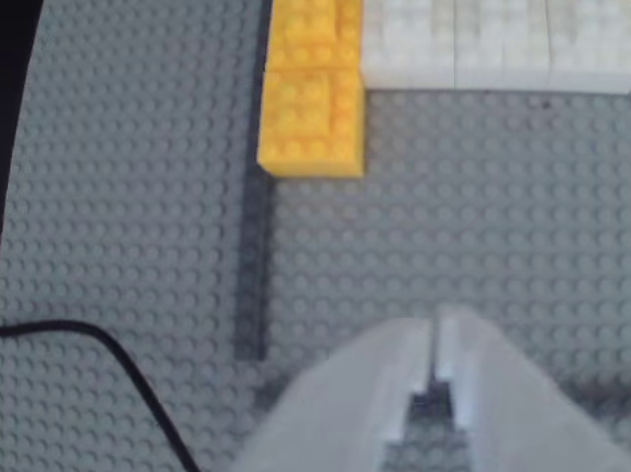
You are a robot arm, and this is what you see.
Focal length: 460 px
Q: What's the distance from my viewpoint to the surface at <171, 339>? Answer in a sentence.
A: Measured from the camera, the surface at <171, 339> is 15.3 cm away.
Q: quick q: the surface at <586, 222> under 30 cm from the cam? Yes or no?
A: yes
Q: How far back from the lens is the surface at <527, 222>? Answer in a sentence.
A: From where the picture was taken, the surface at <527, 222> is about 15.1 cm away.
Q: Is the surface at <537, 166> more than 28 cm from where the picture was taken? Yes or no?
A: no
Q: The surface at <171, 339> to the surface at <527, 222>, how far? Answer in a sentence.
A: The surface at <527, 222> lies at a distance from the surface at <171, 339> of about 12.2 cm.
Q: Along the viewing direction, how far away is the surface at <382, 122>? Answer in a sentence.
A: The camera sees the surface at <382, 122> at a depth of 15.4 cm.
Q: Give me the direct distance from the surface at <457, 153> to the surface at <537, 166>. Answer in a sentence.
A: Measured in 3D, the distance from the surface at <457, 153> to the surface at <537, 166> is 2.6 cm.
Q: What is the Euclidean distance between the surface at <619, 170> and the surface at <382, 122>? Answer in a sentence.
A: A straight line from the surface at <619, 170> to the surface at <382, 122> would be 7.6 cm long.
